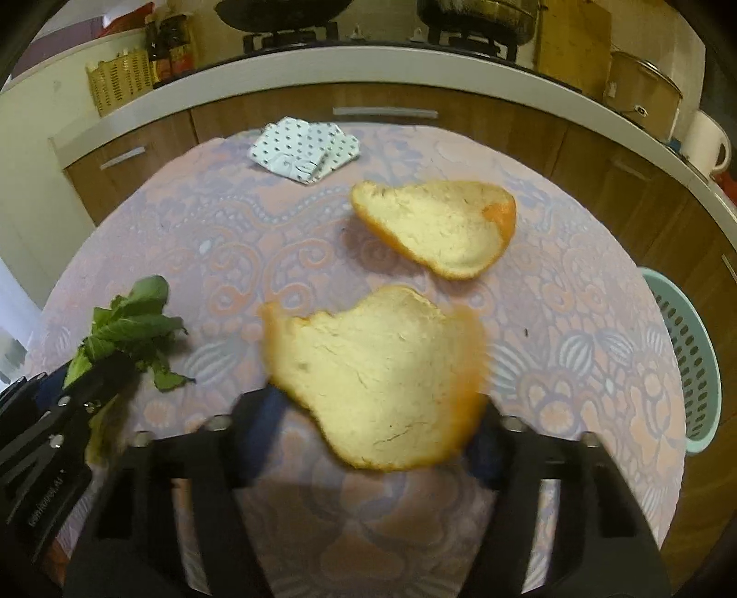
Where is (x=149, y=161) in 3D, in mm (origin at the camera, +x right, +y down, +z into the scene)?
(-388, -245, 346)

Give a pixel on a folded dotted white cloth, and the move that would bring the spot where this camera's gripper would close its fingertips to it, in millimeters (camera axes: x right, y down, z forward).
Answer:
(303,150), offset (-56, -165, 86)

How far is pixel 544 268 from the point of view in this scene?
16.6 centimetres

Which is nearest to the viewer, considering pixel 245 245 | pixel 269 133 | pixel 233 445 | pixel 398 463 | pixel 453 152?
pixel 233 445

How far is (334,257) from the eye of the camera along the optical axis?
0.165 metres

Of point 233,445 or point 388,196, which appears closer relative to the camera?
point 233,445

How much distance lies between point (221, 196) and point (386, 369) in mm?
198

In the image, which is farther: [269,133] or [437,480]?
[269,133]

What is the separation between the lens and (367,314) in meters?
0.126

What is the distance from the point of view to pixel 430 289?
0.504ft

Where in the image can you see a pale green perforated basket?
(691, 359)

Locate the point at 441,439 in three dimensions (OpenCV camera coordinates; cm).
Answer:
(2.9, 5.5, 9.8)

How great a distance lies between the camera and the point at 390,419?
10.7 centimetres

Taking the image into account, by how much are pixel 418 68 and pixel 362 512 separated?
42.6cm

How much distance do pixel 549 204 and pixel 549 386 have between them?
0.179 m

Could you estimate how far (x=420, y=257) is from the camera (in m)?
0.151

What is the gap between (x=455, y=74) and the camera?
269 millimetres

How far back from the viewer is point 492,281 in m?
0.158

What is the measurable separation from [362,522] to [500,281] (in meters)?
0.148
